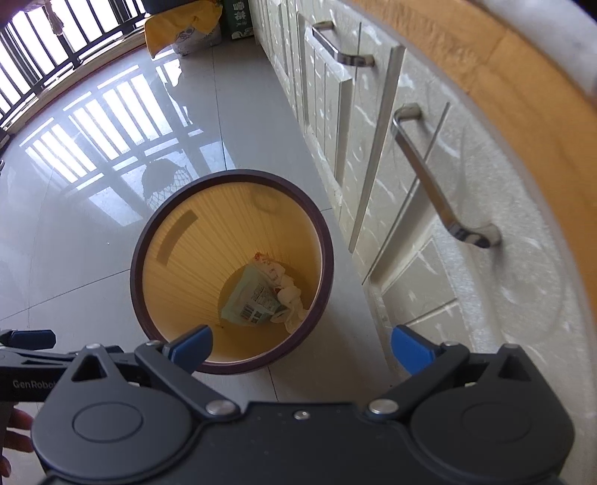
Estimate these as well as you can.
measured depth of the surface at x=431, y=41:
3 inches.
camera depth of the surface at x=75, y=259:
23 inches.
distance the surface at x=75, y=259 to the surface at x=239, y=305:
22 inches.
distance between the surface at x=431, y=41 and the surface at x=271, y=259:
18 inches.
